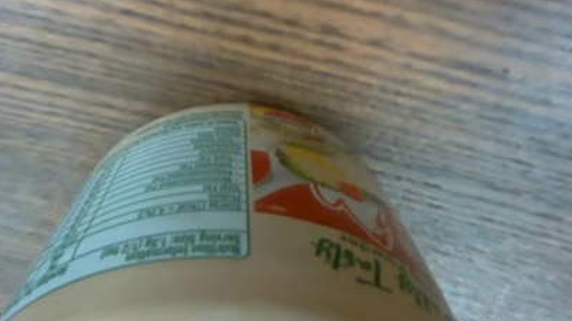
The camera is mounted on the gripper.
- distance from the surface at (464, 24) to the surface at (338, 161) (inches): 1.5
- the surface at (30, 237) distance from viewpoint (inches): 4.4
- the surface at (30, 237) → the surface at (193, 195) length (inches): 2.8
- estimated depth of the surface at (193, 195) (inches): 2.6
